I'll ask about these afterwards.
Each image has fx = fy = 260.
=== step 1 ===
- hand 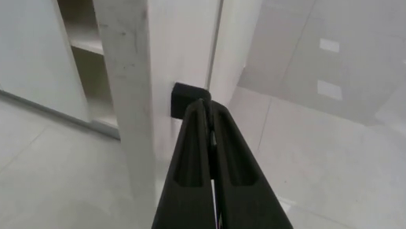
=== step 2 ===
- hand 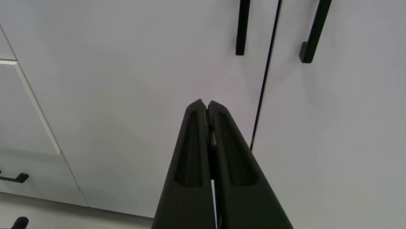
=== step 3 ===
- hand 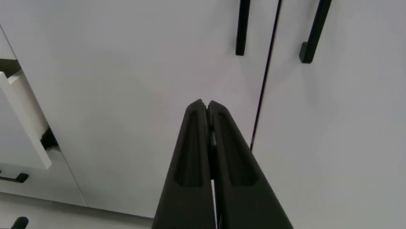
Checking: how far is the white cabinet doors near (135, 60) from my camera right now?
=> roughly 13.5 inches
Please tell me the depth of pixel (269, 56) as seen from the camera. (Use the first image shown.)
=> roughly 41.6 inches
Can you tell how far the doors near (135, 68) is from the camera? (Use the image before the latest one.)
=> roughly 13.8 inches
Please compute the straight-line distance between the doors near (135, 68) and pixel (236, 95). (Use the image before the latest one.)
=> roughly 5.6 inches
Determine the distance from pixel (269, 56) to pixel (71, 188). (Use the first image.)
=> roughly 33.9 inches
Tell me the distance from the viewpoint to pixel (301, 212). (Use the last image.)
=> roughly 19.5 inches
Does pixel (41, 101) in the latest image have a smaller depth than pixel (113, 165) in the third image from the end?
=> yes
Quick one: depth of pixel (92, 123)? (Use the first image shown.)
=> roughly 35.6 inches
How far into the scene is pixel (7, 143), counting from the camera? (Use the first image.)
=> roughly 33.9 inches
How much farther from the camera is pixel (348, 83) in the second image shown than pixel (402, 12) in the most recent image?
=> 2.2 inches
